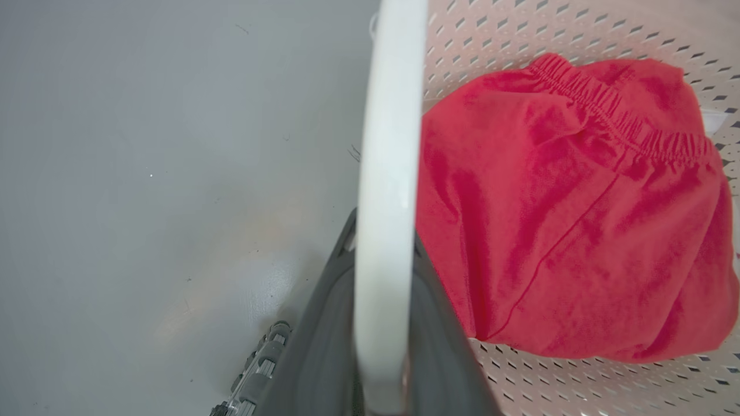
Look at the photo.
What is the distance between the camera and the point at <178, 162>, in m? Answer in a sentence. The distance from the camera to the point at <178, 162> is 0.328 meters.
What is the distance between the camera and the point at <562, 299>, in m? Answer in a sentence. The distance from the camera to the point at <562, 299> is 0.162 meters.
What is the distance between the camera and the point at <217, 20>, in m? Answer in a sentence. The distance from the camera to the point at <217, 20> is 0.322 meters.
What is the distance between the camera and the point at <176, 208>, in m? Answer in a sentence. The distance from the camera to the point at <176, 208> is 0.331 meters.
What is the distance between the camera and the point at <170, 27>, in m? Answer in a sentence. The distance from the camera to the point at <170, 27> is 0.316 meters.
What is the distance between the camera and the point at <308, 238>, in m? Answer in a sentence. The distance from the camera to the point at <308, 238> is 0.365 meters.
